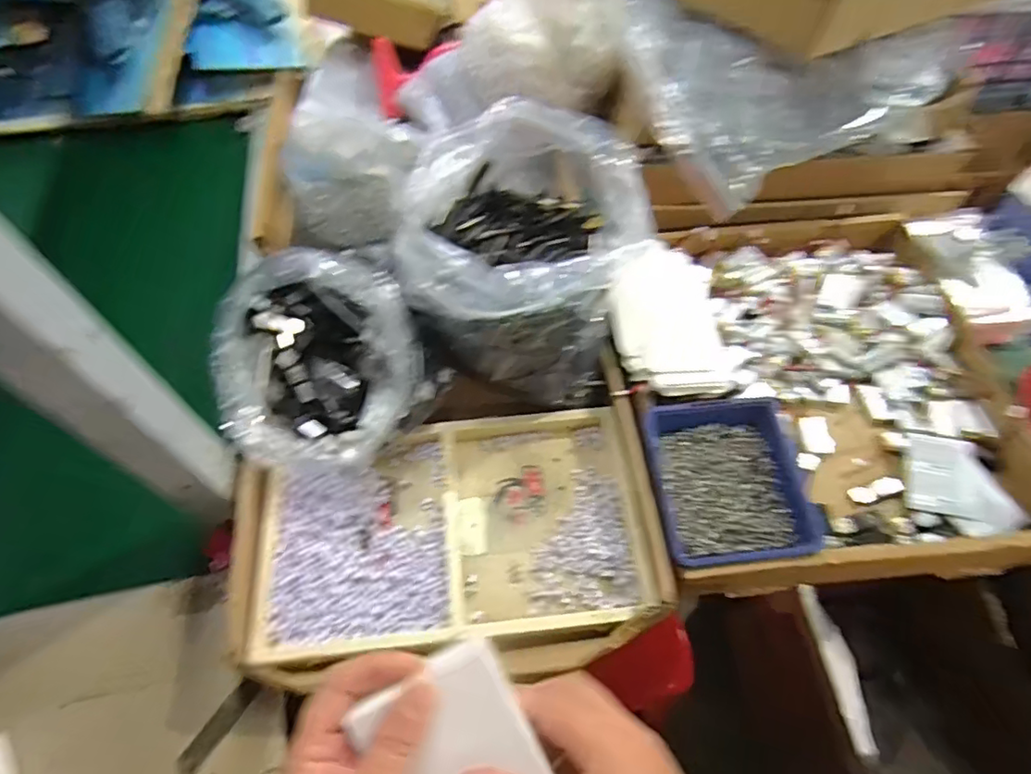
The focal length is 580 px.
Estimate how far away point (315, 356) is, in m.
0.487
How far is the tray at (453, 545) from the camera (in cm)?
50.8
